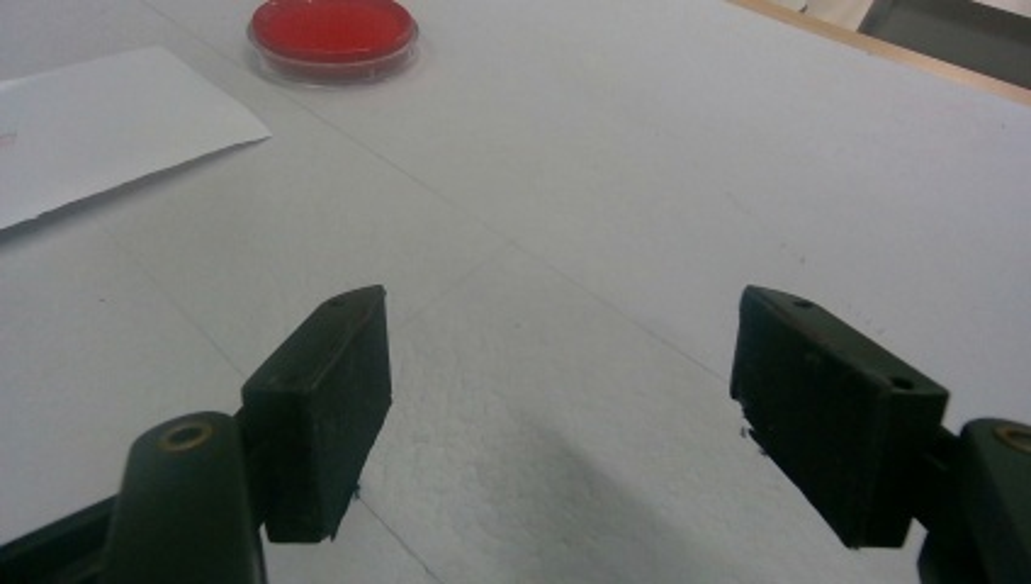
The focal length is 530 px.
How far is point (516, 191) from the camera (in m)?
0.205
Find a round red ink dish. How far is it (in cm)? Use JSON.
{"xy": [327, 42], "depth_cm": 24.4}
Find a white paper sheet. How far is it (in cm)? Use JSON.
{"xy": [108, 118], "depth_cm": 20.8}
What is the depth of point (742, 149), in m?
0.240
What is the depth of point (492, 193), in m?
0.202
